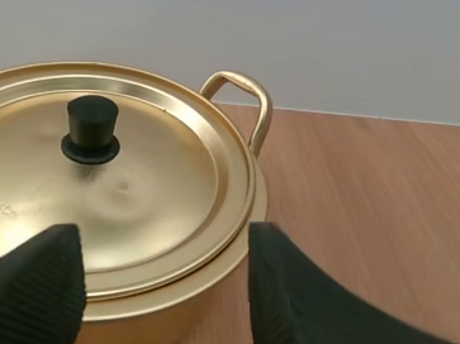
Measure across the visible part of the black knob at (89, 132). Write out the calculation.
Actual span ≈ 3.1 cm
Edge pixels: (89, 95), (89, 163)
Span in the image = 163 - 95 = 68 px
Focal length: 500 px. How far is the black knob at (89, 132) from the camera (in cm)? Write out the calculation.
Distance = focal length · actual span / span in the image = 500 · 3.1 / 68 = 22.8 cm
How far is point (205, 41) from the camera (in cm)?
41.5
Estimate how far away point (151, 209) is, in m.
0.215
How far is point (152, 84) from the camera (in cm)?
29.2
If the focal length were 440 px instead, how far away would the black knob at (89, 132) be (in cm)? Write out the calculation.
Distance = focal length · actual span / span in the image = 440 · 3.1 / 68 = 20.1 cm
